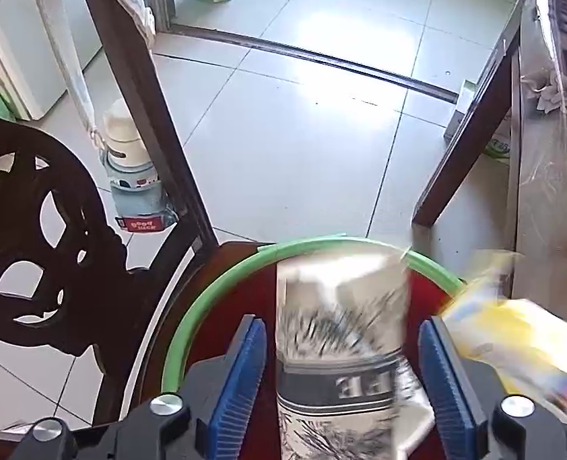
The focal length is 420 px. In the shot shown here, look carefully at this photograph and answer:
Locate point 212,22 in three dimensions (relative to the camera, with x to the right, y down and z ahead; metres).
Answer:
(-0.310, -0.830, 1.511)

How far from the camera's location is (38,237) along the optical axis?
0.963 feet

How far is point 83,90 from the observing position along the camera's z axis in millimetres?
388

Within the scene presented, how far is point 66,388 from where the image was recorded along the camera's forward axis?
0.874 metres

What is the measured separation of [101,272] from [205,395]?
335 mm

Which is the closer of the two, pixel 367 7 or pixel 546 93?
pixel 546 93

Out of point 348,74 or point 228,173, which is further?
point 348,74

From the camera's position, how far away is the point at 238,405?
0.094 m

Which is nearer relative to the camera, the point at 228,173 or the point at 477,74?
the point at 228,173

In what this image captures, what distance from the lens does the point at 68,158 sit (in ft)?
1.020

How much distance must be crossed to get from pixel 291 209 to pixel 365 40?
0.818 meters

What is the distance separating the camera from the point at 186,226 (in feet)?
1.757

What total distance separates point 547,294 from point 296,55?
136.8cm

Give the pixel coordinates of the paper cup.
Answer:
(339,378)

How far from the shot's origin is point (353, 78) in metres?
1.360

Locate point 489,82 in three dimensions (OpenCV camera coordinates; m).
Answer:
(0.352, -0.260, 0.623)

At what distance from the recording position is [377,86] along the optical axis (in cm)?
134.5

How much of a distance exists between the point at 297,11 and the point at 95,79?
0.855 metres
